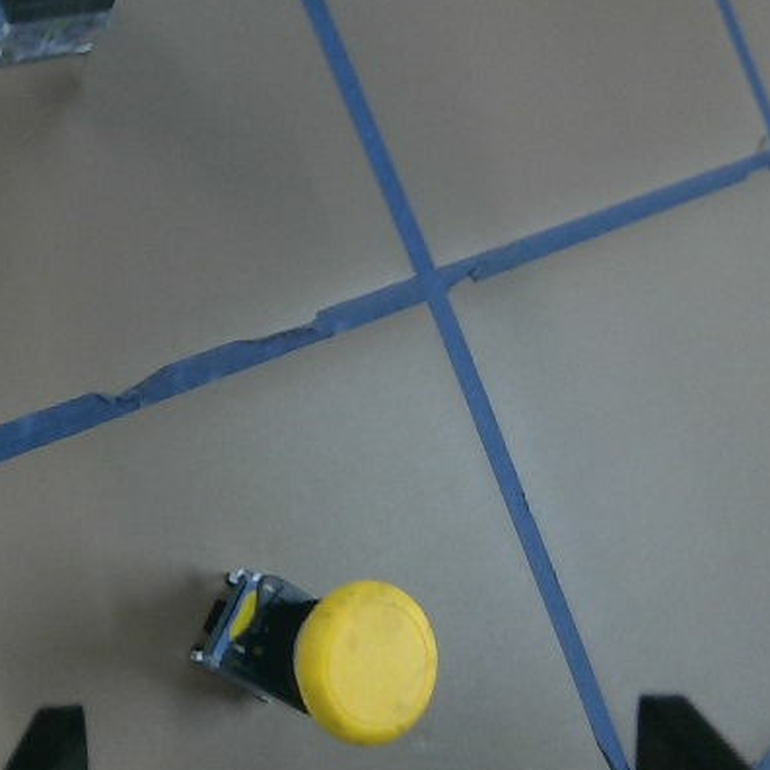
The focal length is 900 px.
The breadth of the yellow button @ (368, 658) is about 3.4cm.
